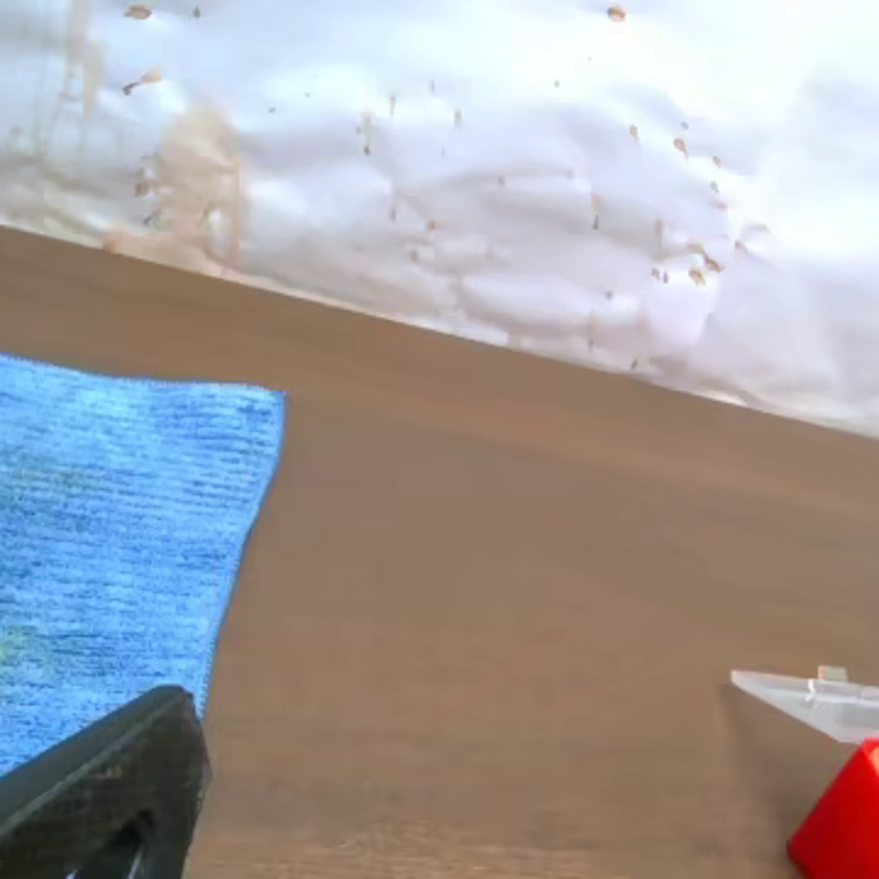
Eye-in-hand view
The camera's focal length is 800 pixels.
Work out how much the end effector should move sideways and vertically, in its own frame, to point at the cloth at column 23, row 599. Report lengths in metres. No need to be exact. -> You'd move 0.20 m left and 0.11 m down.
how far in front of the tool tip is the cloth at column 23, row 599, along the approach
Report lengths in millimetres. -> About 150 mm, forward only.
